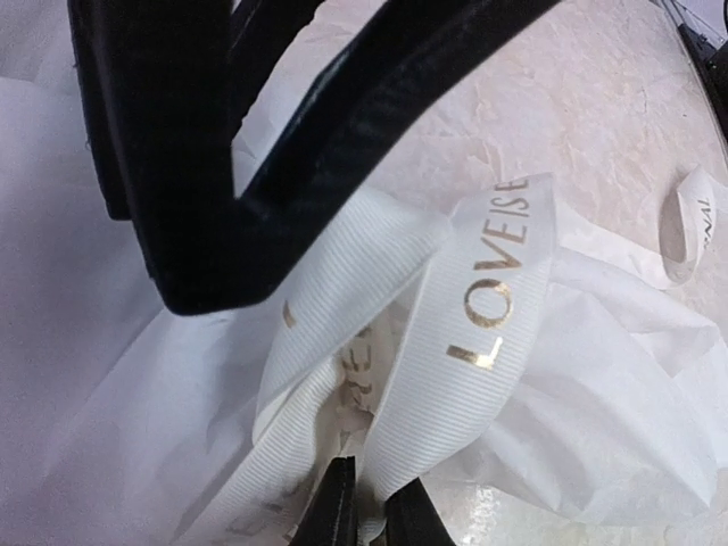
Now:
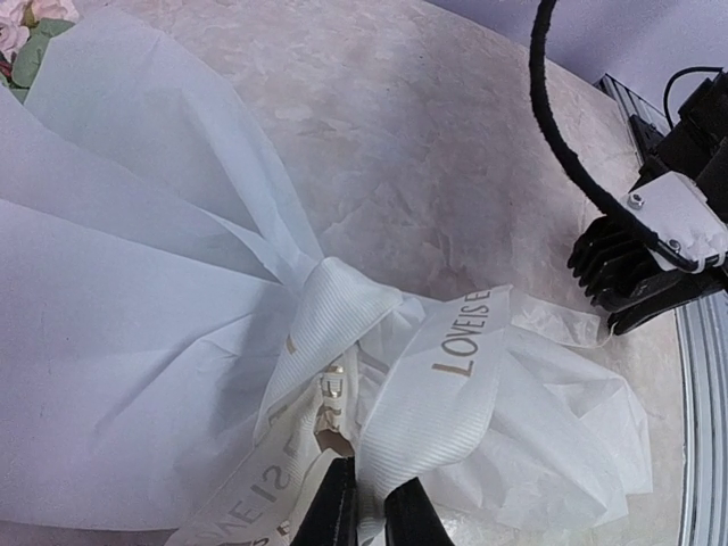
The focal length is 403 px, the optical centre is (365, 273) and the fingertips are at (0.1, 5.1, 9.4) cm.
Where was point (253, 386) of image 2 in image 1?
[253, 358]
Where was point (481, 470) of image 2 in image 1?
[561, 464]
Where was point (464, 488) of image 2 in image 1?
[536, 487]
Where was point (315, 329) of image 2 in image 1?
[322, 289]
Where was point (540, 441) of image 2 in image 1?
[636, 424]
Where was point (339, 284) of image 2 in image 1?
[355, 216]
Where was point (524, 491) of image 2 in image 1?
[614, 490]
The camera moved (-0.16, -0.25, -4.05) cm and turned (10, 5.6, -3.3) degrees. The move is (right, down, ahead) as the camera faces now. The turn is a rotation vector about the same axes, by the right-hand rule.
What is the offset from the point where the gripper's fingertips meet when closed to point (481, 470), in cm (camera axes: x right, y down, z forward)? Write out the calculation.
Match in image 1: (561, 464)
Lens distortion: noticeable, but triangulation still works here
Corrected for the turn = (561, 464) rotated by (-10, -5.6, 3.3) degrees = (518, 559)
Shift in y = 559 - 470 = 89 px
Pixels from centre = 559 - 273 = 286 px
Depth = (focal length × move down - pixels from centre × move ahead) / shift = (403 × (-0.25) - 286 × (-4.05)) / 89 = (-100.75 - (-1158.3)) / 89 = 1057.55 / 89 = 11.9 cm
Right of the camera ≈ 3.9 cm
Down from the camera ≈ 6.5 cm
Offset = (right, down, depth) - fingertips = (3.9, 6.5, 11.9) - (0.1, 5.1, 9.4) = (3.8, 1.4, 2.5) cm
Between the fingers? no
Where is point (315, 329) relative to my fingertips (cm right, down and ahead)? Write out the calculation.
Match in image 1: (322, 289)
Lens distortion: small
Corrected for the turn = (322, 289) rotated by (-10, -5.6, 3.3) degrees = (277, 358)
Shift in x = 277 - 315 = -38 px
Pixels from centre = 277 - 365 = -88 px
Depth = (focal length × move right - pixels from centre × move ahead) / shift = (403 × (-0.16) - (-88) × (-4.05)) / (-38) = (-64.48 - 356.4) / (-38) = -420.88 / (-38) = 11.1 cm
Right of the camera = (x - centre x) × depth / focal length = (315 - 365) × 11.1 / 403 = -1.4 cm
Down from the camera = (y - centre y) × depth / focal length = (329 - 273) × 11.1 / 403 = 1.5 cm
Offset = (right, down, depth) - fingertips = (-1.4, 1.5, 11.1) - (0.1, 5.1, 9.4) = (-1.5, -3.6, 1.7) cm
Between the fingers? no
